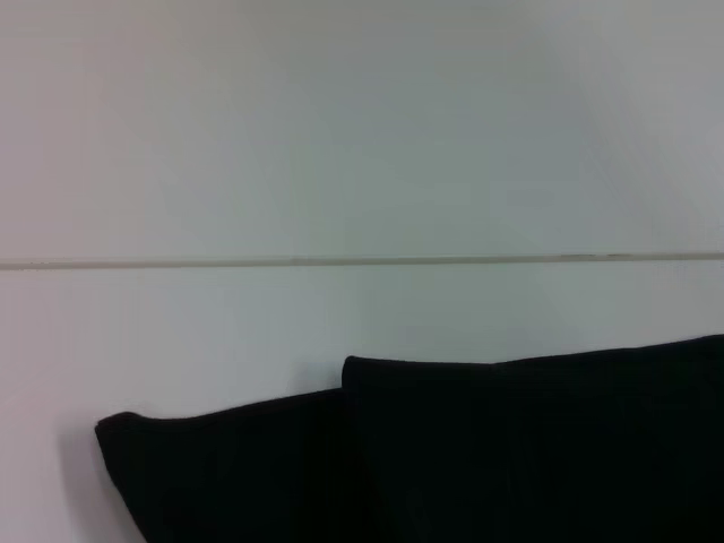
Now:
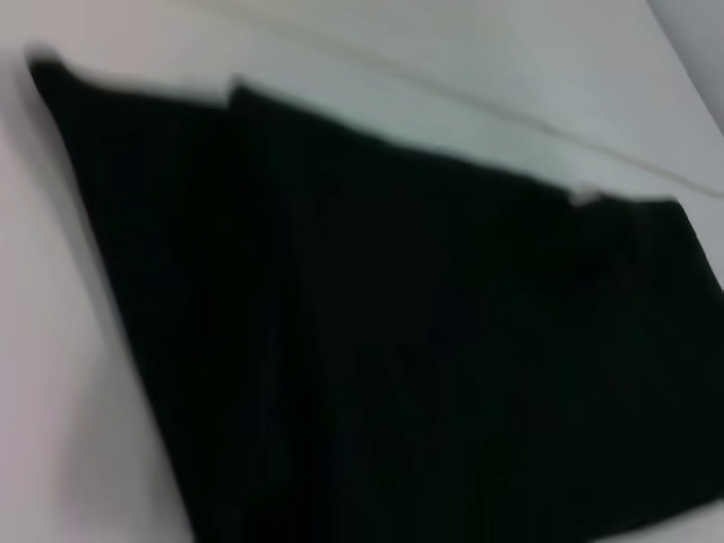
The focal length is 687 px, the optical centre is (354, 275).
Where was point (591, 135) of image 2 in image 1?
out of view
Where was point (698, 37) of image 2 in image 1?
out of view
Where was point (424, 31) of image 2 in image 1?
[557, 191]
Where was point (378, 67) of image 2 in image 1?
[503, 260]
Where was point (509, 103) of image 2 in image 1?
[693, 239]
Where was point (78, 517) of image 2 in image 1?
out of view
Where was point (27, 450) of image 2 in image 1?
out of view
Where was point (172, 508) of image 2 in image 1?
out of view
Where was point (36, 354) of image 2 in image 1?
out of view
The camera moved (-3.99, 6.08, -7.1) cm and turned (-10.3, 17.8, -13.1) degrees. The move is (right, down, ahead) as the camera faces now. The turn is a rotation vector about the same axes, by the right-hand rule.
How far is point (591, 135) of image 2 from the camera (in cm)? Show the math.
Match in image 1: out of view, so can't triangulate
Depth: about 58.9 cm
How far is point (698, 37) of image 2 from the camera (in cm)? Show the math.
Match in image 1: out of view, so can't triangulate
Depth: about 93.6 cm
